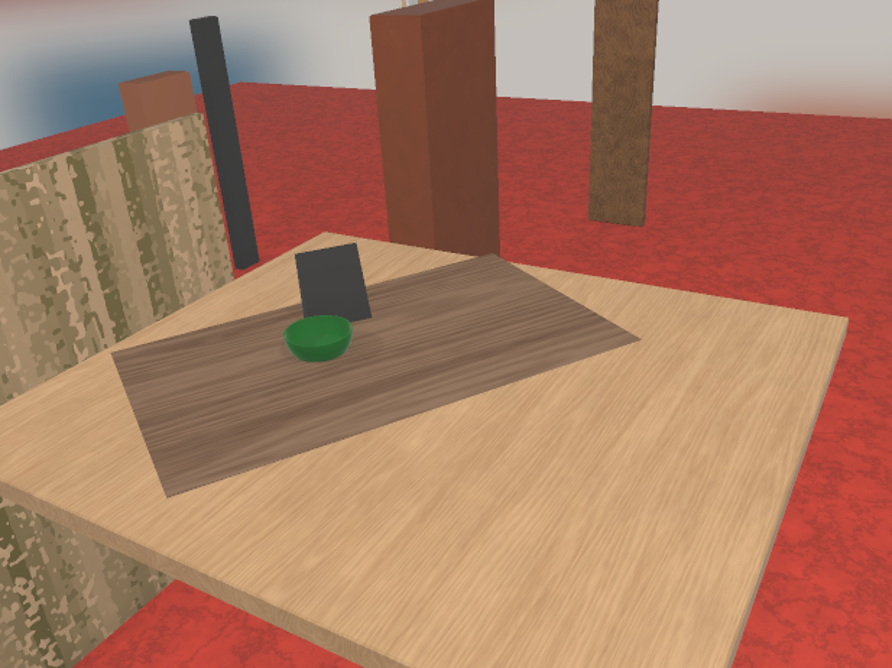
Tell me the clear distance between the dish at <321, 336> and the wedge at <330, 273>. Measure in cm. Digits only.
1.9
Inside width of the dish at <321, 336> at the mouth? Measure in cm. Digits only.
8.8
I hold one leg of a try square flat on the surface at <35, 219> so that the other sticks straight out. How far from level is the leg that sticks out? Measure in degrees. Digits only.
0
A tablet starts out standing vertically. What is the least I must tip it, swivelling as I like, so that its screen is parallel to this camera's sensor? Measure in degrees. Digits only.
27
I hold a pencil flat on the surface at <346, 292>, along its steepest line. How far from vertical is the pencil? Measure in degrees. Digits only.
24
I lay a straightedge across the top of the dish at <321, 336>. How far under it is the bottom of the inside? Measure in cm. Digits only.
2.5
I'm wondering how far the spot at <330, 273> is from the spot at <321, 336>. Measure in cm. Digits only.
9.2
